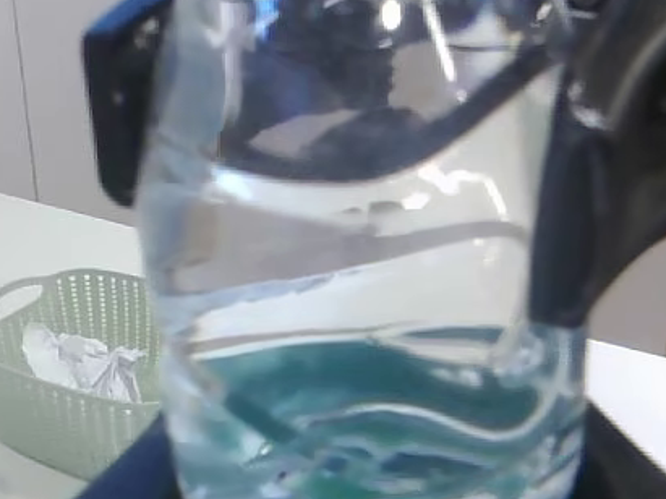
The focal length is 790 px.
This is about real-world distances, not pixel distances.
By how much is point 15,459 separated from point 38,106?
89.6 centimetres

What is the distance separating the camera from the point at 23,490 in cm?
59.3

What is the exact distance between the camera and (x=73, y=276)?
0.701 m

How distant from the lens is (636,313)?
1.700 m

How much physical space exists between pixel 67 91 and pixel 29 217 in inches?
18.83

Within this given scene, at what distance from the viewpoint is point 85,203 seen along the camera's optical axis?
61.29 inches

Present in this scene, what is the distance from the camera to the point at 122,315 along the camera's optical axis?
692mm

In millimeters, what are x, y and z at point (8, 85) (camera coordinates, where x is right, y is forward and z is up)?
(-520, 1312, 265)

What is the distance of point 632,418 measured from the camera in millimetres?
688

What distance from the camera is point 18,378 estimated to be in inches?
22.20

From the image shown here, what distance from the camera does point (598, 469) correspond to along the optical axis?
0.092 meters

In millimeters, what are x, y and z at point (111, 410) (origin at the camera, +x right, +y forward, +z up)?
(-147, 542, -107)

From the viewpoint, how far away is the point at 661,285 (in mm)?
1666

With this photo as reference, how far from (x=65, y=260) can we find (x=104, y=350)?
31.6 centimetres

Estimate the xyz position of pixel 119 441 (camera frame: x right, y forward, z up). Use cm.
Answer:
(-14.6, 55.7, -13.1)
